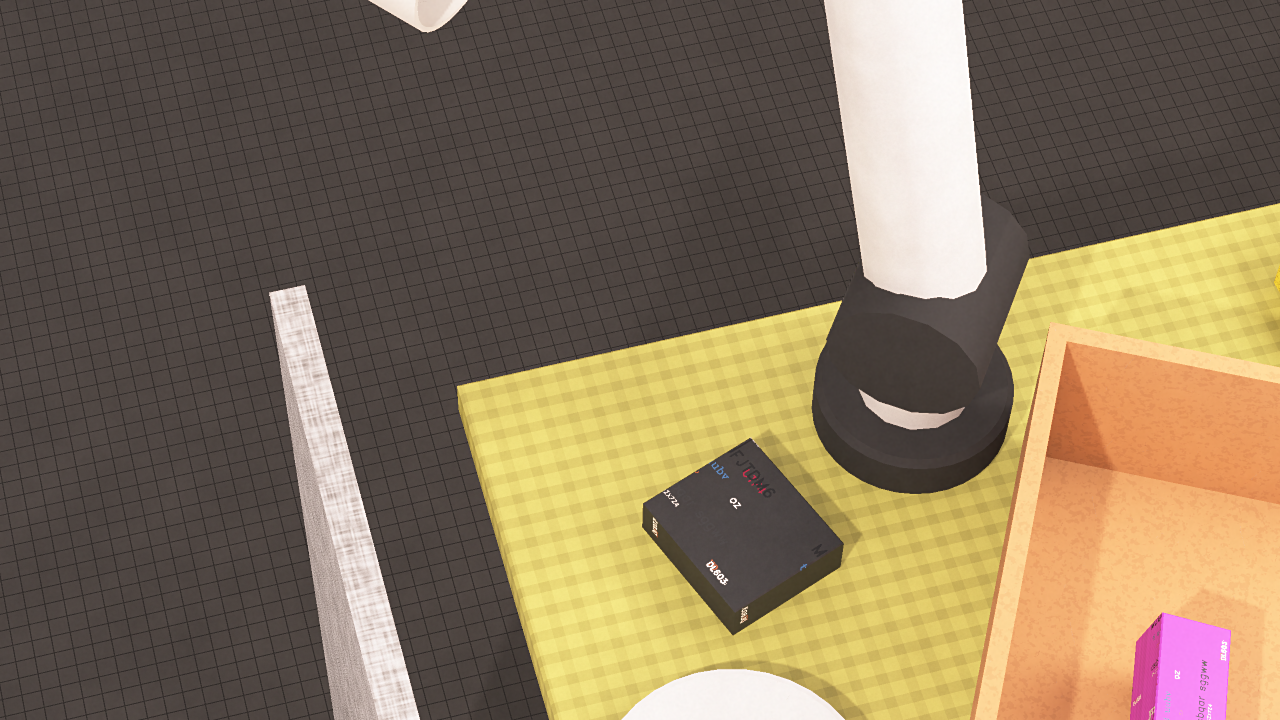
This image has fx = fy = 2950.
Prompt: Given the point at (1211, 504) and the point at (266, 511), return the one closer to the camera.
Response: The point at (1211, 504)

Prompt: Under 0.8 m from the camera, the box near (742, 535)?
Response: No

Prompt: What is the depth value of the point at (1163, 216)?
Response: 2.81 m

Prompt: the point at (674, 684) further than 3.3 m from cam
Response: No

Prompt: how far away is the box near (742, 535) from the point at (1211, 504)
Response: 0.27 m

Prompt: What depth would a depth sensor at the camera report for the point at (452, 435)?
Response: 2.66 m

Prompt: Compute the depth of the point at (1075, 383) in camera coordinates.
Response: 1.64 m

Prompt: Can you tell how far the point at (791, 11) is from the camera?
Response: 2.95 m

